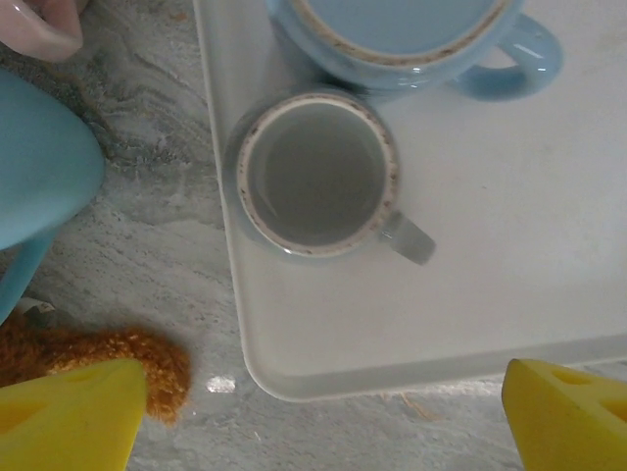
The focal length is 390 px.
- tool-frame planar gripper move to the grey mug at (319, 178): Left by 1mm / up by 35mm
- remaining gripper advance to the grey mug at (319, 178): 50mm
